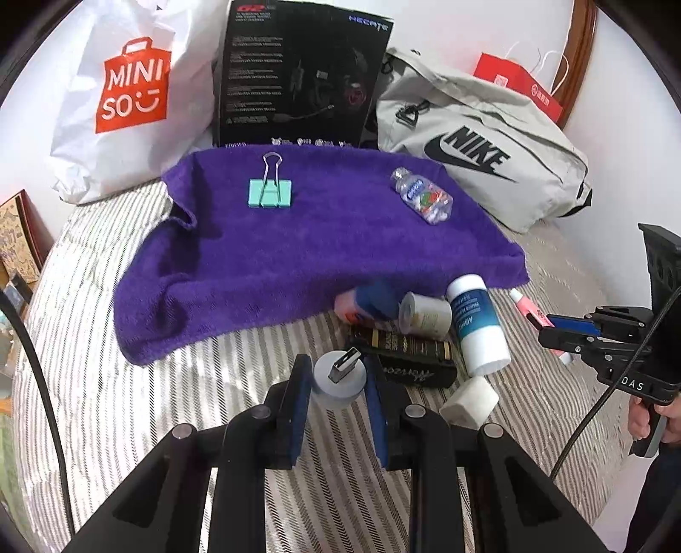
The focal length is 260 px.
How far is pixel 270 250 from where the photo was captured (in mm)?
204

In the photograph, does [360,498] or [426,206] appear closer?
[360,498]

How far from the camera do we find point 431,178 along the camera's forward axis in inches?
12.71

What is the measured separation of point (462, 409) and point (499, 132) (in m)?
0.37

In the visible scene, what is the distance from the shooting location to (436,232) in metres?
0.27

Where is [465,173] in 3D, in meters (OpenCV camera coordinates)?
(0.186, -0.174, 0.312)

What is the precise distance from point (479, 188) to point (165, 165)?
42.0 cm

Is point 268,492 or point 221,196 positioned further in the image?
point 221,196

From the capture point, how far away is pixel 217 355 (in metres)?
0.15

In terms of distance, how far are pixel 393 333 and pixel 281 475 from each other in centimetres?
11.6

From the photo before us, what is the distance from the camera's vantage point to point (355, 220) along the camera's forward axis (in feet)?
0.82

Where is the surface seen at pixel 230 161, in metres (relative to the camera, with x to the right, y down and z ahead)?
(-0.118, -0.149, 0.247)

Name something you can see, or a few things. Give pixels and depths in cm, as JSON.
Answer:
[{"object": "striped bedcover", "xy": [127, 403], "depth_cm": 11.4}, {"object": "purple towel", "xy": [277, 255], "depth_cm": 20.2}, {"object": "green binder clip", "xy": [270, 192], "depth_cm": 23.3}, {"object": "grey USB plug", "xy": [339, 375], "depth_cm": 10.3}]

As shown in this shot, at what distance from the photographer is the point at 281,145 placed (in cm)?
26.4

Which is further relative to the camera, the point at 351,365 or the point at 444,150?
the point at 444,150

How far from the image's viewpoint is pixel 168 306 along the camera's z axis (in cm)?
12.7

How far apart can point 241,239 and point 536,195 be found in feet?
1.28

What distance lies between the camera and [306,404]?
0.300 ft
